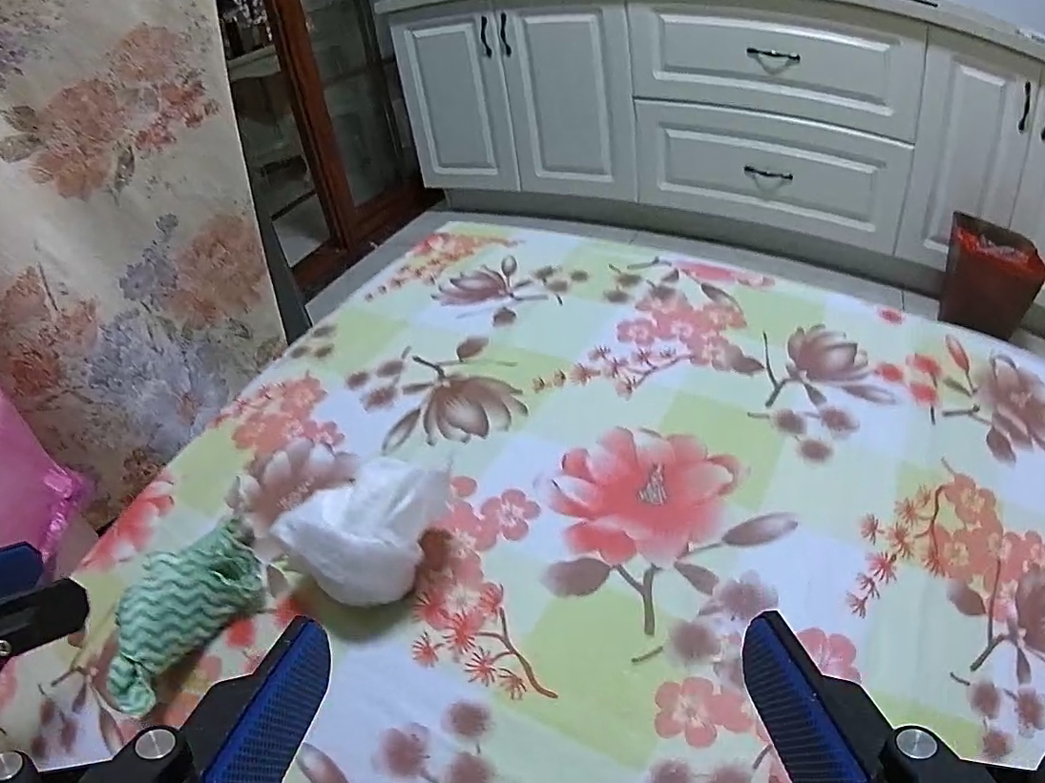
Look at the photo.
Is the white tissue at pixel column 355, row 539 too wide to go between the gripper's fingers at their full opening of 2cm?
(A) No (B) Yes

(B) Yes

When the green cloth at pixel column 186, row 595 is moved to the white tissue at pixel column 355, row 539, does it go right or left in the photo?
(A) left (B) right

(B) right

